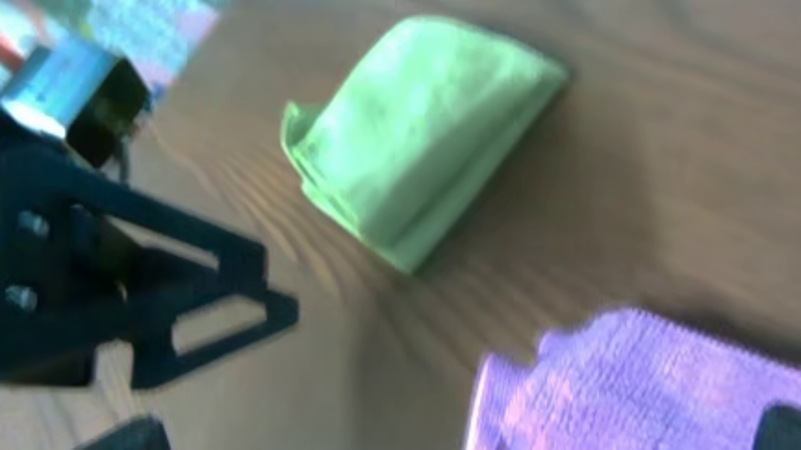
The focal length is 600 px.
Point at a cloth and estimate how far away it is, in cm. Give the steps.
Position in the image: (394, 152)
Edges: (331, 215), (478, 28)
Apparent span = sqrt((478 - 331)**2 + (215 - 28)**2) = 238 px
True span ~ 14.7 cm
Depth = focal length * true span / apparent span = 600 * 14.7 / 238 = 37.1 cm
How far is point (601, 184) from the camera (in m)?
0.304
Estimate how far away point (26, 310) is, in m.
0.162
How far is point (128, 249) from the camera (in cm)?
25.8
